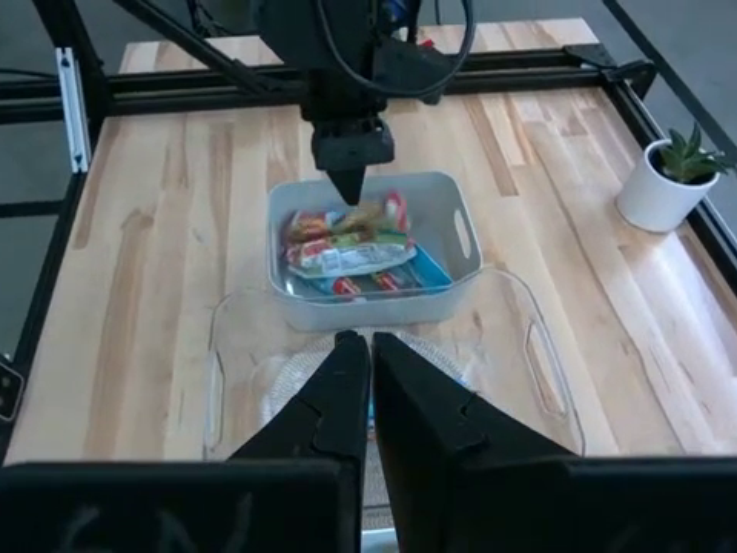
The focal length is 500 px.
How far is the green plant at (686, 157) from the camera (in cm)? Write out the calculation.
Real span ~ 5.9 cm
Endpoints: (669, 137), (706, 180)
Apparent span = sqrt((706 - 669)**2 + (180 - 137)**2) = 57 px
Depth = focal length * real span / apparent span = 500 * 5.9 / 57 = 51.8 cm
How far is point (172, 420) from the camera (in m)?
0.454
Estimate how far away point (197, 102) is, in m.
0.705
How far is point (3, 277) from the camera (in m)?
1.560
